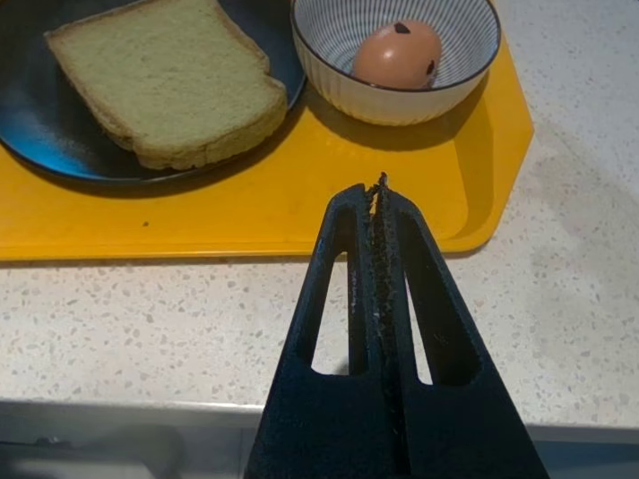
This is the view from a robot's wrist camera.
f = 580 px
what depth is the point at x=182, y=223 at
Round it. Its depth is about 13 in.
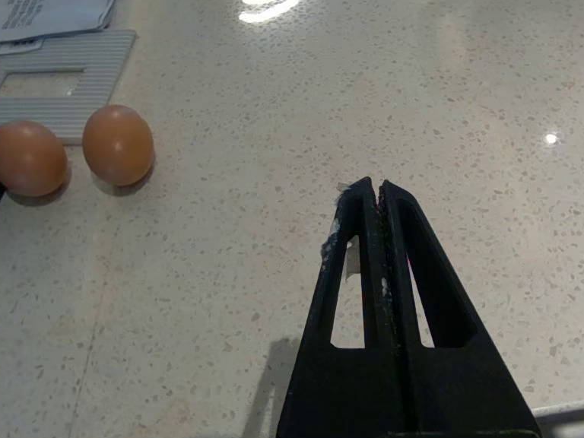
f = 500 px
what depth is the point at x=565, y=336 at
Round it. Its depth is about 10 in.
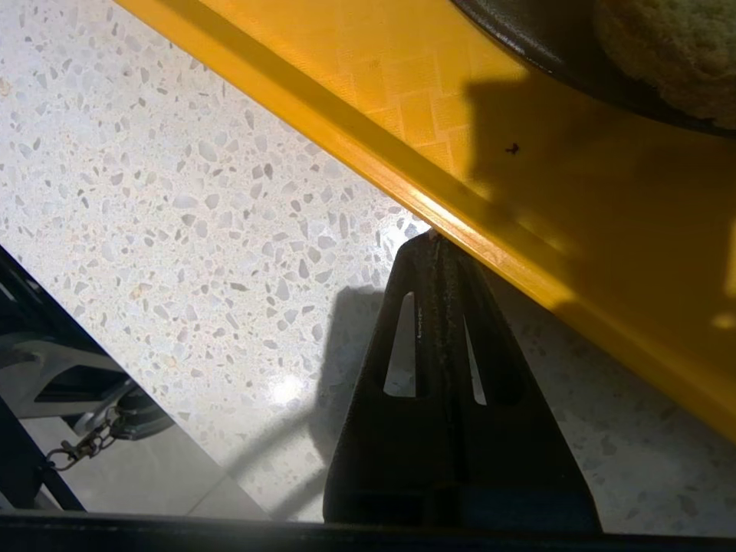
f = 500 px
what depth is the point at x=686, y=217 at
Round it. Its depth is about 5 in.
